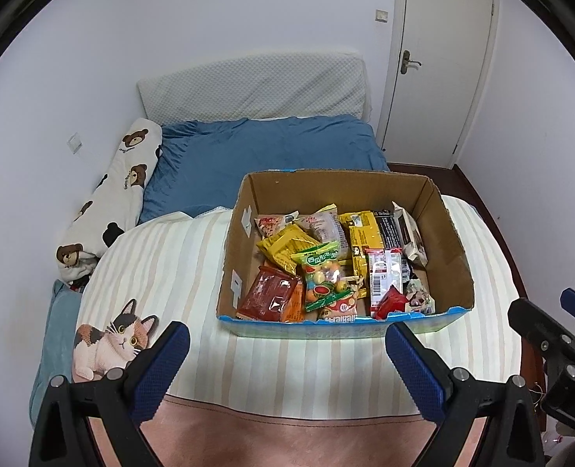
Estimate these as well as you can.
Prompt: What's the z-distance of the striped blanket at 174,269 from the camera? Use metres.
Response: 0.398 m

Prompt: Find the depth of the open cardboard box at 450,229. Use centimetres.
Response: 31.4 cm

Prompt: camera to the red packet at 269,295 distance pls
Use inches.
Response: 12.9 in

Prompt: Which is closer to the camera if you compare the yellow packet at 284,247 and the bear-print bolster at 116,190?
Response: the yellow packet

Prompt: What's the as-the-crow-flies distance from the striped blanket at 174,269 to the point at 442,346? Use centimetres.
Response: 47.9 cm

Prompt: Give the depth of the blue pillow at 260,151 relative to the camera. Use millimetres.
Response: 1264 mm

